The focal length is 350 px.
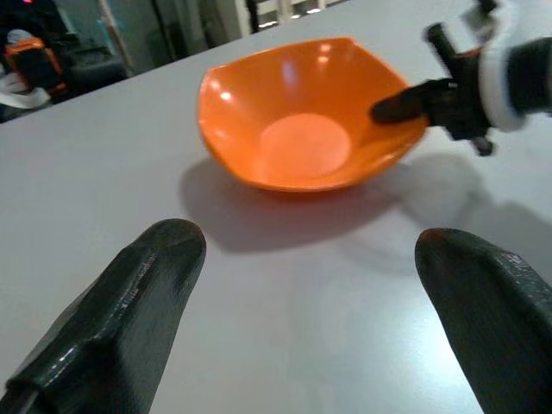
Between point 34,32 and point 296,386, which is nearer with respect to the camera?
point 296,386

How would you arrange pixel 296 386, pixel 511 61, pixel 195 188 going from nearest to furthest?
pixel 296 386 → pixel 511 61 → pixel 195 188

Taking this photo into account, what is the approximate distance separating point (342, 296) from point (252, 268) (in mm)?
66

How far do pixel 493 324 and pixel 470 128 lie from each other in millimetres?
232

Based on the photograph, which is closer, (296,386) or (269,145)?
(296,386)

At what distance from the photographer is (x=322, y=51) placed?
35.7cm

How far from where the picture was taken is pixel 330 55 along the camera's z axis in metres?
0.36

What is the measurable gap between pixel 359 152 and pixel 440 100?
81 mm

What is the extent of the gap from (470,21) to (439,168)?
0.378ft

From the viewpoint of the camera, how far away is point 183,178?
1.130 ft

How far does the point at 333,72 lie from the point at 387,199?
0.518 feet

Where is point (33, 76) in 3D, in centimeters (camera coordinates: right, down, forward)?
(-46.1, -24.5, 65.0)

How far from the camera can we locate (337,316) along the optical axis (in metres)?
0.21

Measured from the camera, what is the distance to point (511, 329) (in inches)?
2.53

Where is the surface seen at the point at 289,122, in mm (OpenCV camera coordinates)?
(10, -89, 369)

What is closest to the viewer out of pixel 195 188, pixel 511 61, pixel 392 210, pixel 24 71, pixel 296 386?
pixel 296 386

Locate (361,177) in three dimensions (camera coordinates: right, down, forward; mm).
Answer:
(62, -22, 265)

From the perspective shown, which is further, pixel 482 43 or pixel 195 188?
pixel 195 188

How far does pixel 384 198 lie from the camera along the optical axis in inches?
11.10

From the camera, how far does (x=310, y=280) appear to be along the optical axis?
0.23 metres

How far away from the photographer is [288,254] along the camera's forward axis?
0.25 m

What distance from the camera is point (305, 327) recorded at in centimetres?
20.4

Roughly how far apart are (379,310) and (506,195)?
14.5 centimetres
